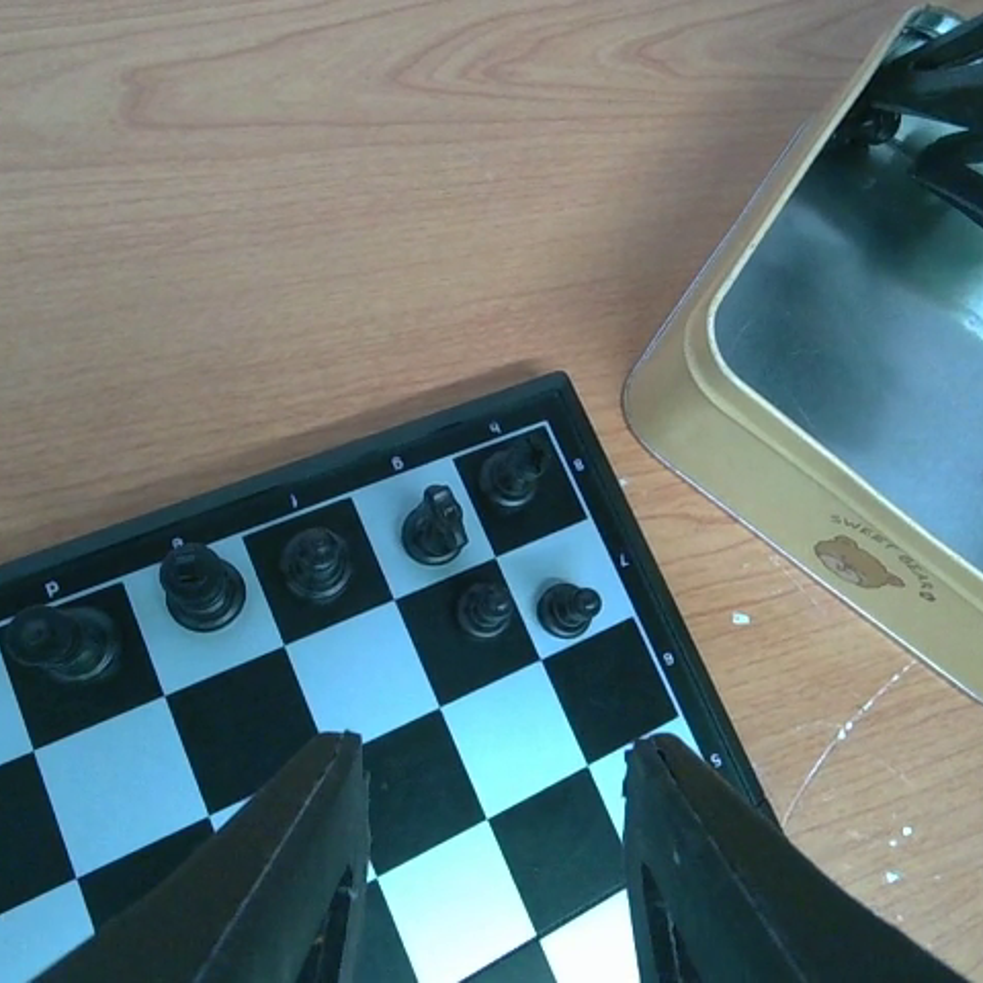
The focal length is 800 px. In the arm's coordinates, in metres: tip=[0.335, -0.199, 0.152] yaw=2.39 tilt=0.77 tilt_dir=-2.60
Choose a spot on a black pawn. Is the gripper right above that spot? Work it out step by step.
Black pawn: pixel (203, 588)
Where the gripper would land: (382, 762)
Gap right in the picture ≈ -0.046 m
Gap up in the picture ≈ 0.040 m
Picture right, in the arm's axes = (cos(yaw), sin(yaw)) = (cos(2.39), sin(2.39)) = (-0.731, 0.683)
Picture up, in the arm's axes = (-sin(yaw), cos(yaw)) = (-0.683, -0.731)
Move = gap right × picture right + gap up × picture up = -0.046 × (-0.731, 0.683) + 0.040 × (-0.683, -0.731) = (0.006, -0.061) m
Goal = tip + move = (0.335, -0.199) + (0.006, -0.061) = (0.341, -0.260) m
Distance to move = √(0.006² + (-0.061)²) = 0.061 m
Lined up (within 0.02 m)? 0.061 ≥ 0.02, so no
